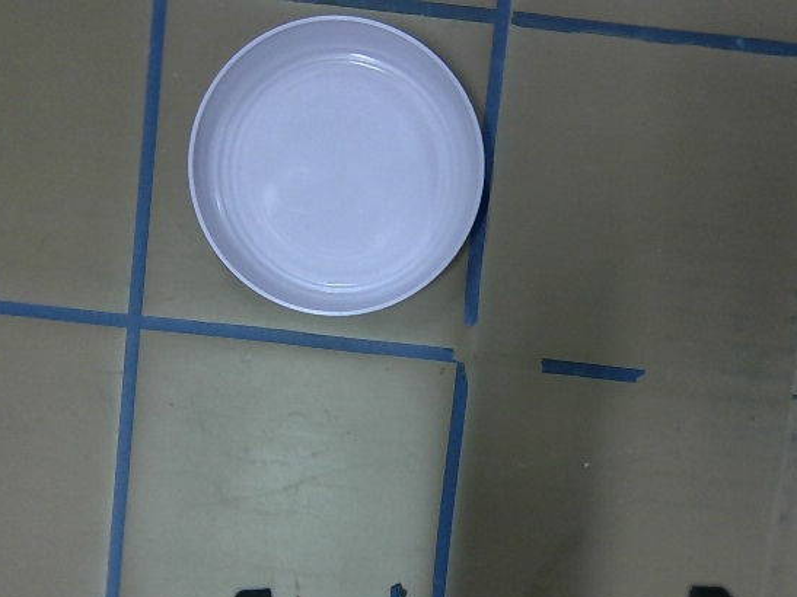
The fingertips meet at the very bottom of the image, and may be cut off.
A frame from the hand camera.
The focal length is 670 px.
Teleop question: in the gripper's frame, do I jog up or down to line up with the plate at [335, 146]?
Up.
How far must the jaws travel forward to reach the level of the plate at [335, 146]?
Roughly 33.3 cm.
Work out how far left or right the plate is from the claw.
Left by 8.1 cm.
